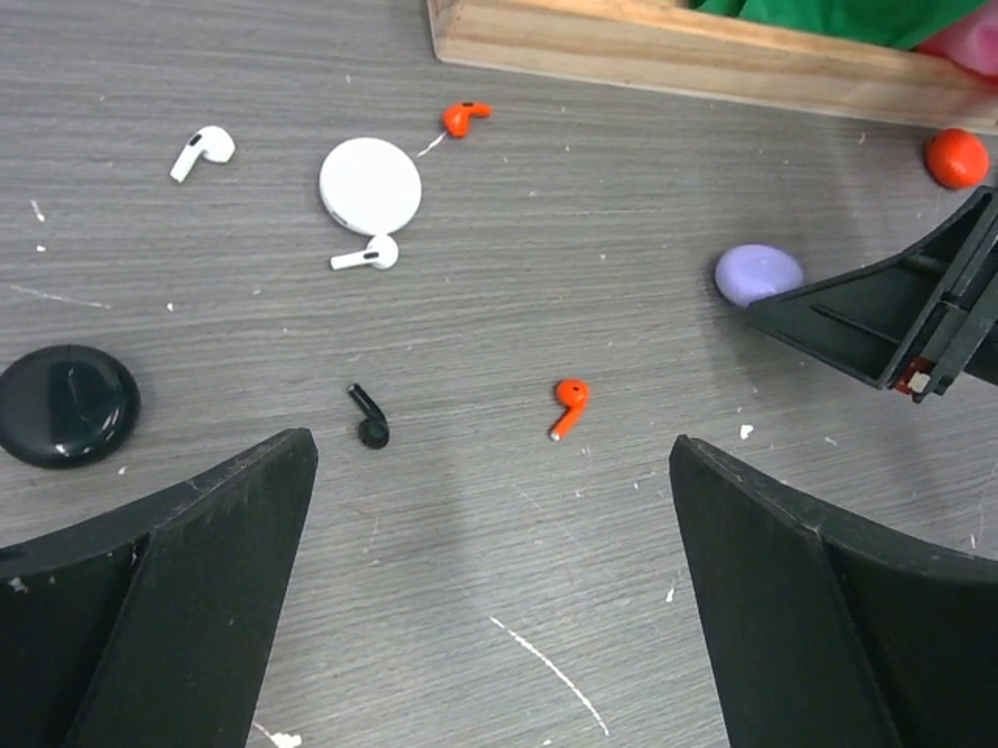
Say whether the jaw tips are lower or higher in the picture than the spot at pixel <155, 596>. The jaw tips are higher in the picture.
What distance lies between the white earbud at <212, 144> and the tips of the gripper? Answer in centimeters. Around 22.4 centimeters, I'd say.
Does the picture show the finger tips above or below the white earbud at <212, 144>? In the picture, the finger tips are below the white earbud at <212, 144>.
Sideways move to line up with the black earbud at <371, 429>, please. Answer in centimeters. I'd say 5.5 centimeters to the left.
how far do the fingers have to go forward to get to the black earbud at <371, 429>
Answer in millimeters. Approximately 72 millimeters.
